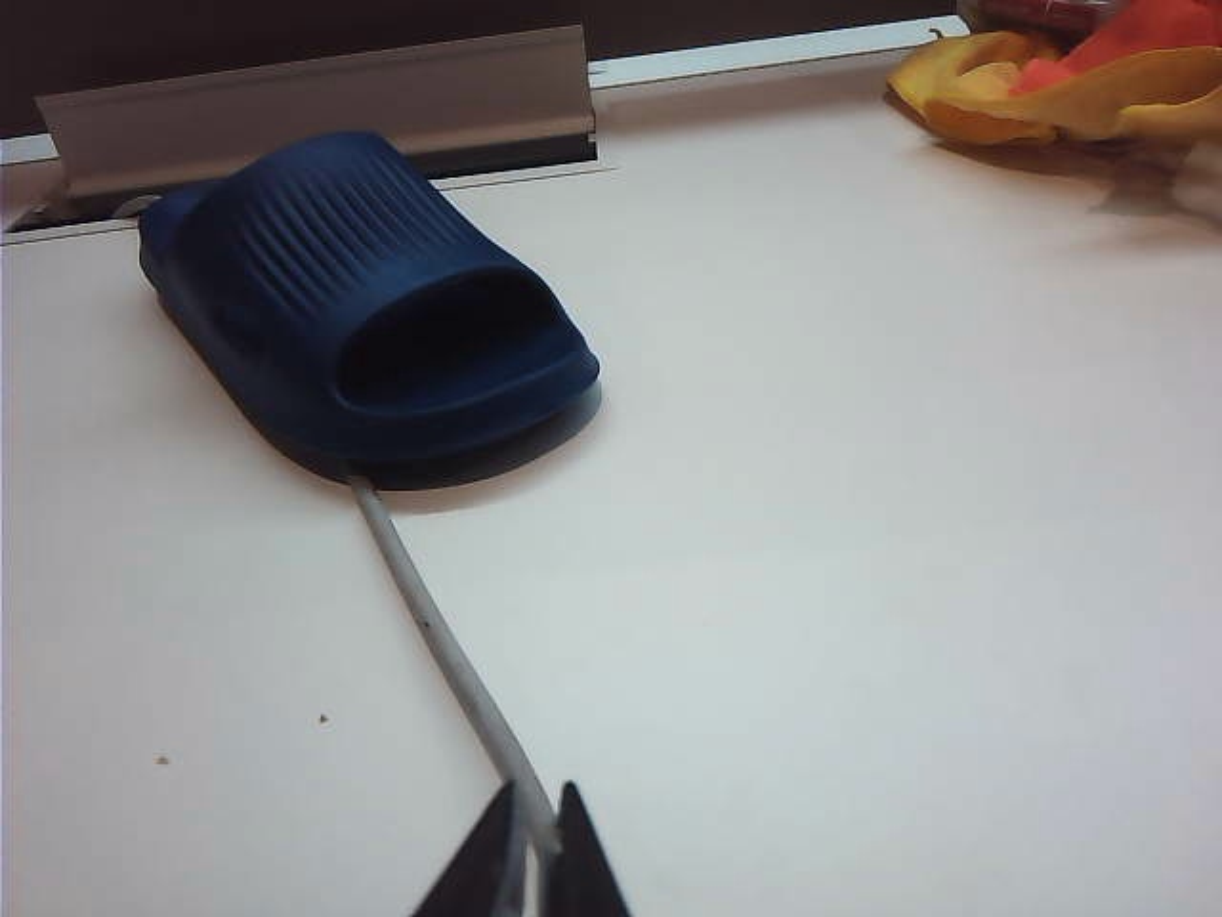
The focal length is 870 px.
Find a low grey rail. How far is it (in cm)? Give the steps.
Pixel: (325, 94)
Endpoints: (60, 161), (590, 91)
Size in the image = √((590 − 60)² + (161 − 91)²) = 535 px
Actual size ≈ 37.1 cm
Distance = focal length × actual size ÷ size in the image = 870 × 37.1 ÷ 535 = 60.3 cm
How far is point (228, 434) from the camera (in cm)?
34.7
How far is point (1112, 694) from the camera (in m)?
0.217
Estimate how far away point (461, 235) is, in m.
0.339
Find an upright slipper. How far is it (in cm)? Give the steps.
Pixel: (373, 295)
Endpoints: (252, 163), (493, 476)
Size in the image = √((493 − 252)² + (476 − 163)²) = 395 px
Actual size ≈ 15.4 cm
Distance = focal length × actual size ÷ size in the image = 870 × 15.4 ÷ 395 = 33.9 cm
